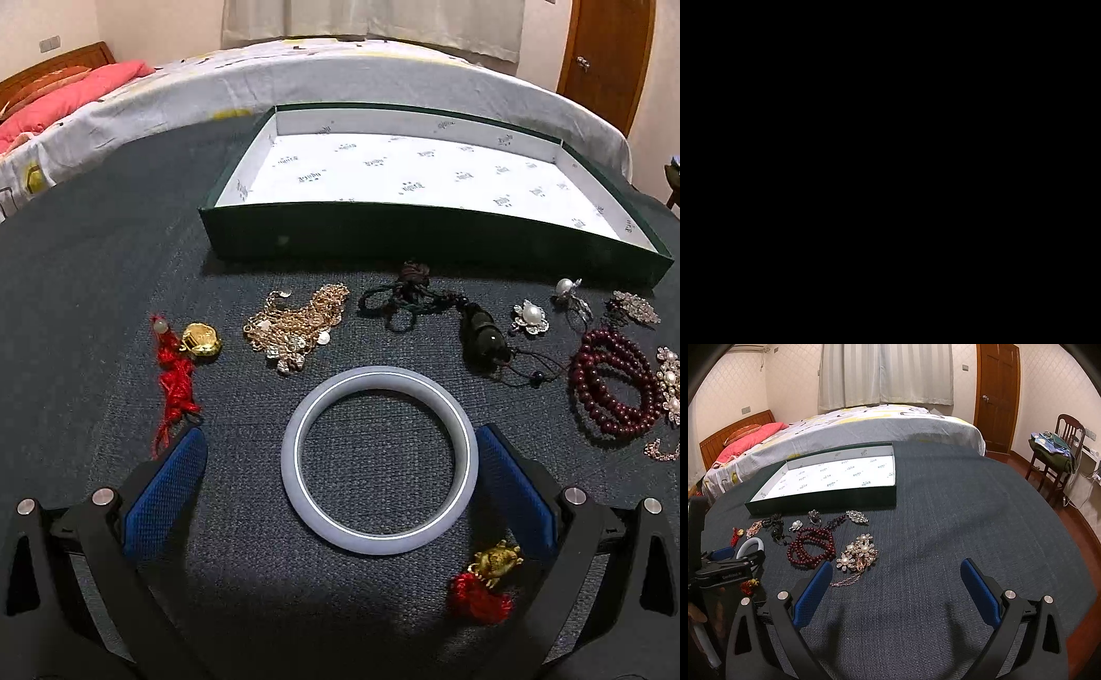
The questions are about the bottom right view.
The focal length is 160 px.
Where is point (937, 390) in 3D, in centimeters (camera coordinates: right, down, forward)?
(49.5, -153.4, 140.3)

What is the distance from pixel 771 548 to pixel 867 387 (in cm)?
196.7

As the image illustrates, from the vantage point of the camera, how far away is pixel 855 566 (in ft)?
0.540

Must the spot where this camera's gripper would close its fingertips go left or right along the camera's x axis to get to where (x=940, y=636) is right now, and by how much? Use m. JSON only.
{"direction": "right", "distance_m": 0.039}

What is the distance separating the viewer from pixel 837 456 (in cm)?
38.4

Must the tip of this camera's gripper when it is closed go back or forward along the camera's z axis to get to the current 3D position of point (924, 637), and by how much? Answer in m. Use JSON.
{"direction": "back", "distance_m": 0.019}

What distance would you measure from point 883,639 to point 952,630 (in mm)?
64

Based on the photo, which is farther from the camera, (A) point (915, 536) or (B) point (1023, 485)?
(B) point (1023, 485)

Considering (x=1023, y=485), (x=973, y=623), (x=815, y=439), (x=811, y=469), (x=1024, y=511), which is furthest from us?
(x=815, y=439)

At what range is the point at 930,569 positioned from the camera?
6.47 inches

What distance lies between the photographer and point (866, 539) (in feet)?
0.626

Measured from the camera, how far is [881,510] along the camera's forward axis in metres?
0.237

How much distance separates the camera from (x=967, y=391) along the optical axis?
56.32 inches

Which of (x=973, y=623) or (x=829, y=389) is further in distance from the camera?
(x=829, y=389)

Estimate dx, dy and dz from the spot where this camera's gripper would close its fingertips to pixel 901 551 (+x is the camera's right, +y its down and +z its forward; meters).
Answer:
(0.004, 0.003, 0.054)

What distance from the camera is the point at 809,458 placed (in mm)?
378

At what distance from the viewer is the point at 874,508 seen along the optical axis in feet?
0.790

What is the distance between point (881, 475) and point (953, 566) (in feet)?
0.742

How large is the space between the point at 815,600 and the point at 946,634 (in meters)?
0.116

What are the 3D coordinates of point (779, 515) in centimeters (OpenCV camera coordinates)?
(-21.3, -0.2, 23.2)

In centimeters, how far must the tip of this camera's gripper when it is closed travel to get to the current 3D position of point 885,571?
4.3

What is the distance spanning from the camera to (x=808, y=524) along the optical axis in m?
0.219

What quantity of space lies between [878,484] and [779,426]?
1.749 metres

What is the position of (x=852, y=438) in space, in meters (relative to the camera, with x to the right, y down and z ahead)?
(-0.175, -0.315, 0.560)

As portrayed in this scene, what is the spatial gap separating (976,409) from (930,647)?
242.6 centimetres

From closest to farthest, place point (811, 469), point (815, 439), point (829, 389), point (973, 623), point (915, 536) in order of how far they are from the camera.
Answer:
point (973, 623), point (915, 536), point (811, 469), point (815, 439), point (829, 389)
